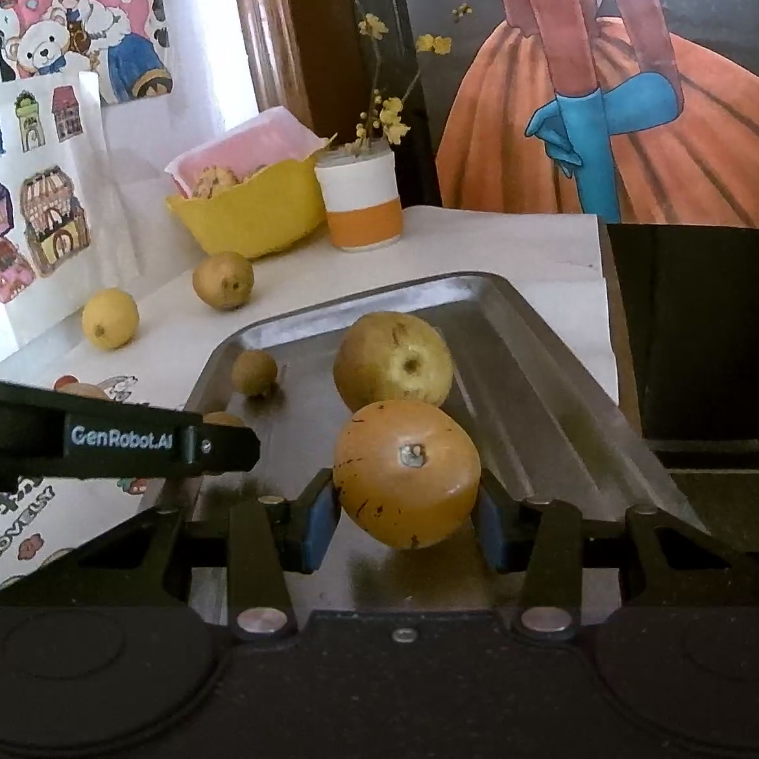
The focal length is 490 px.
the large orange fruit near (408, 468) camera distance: 0.120 meters.
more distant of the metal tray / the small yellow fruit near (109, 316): The small yellow fruit.
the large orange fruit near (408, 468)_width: 0.041 meters.
